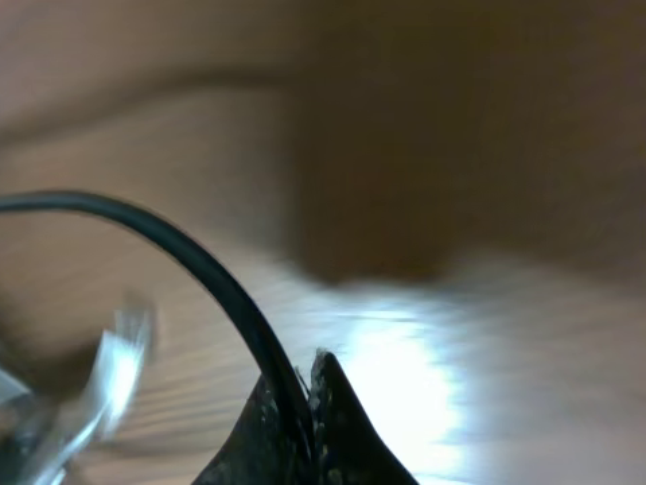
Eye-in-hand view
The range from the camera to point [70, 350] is 0.133 m.
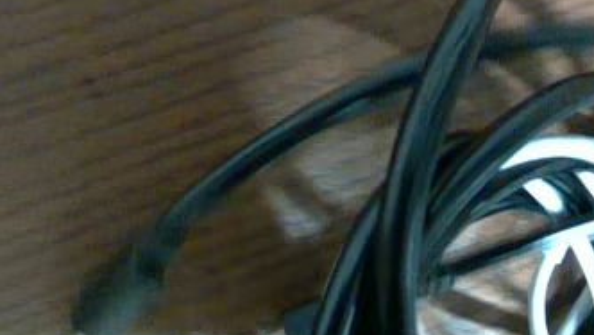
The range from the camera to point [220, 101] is 0.102 m.
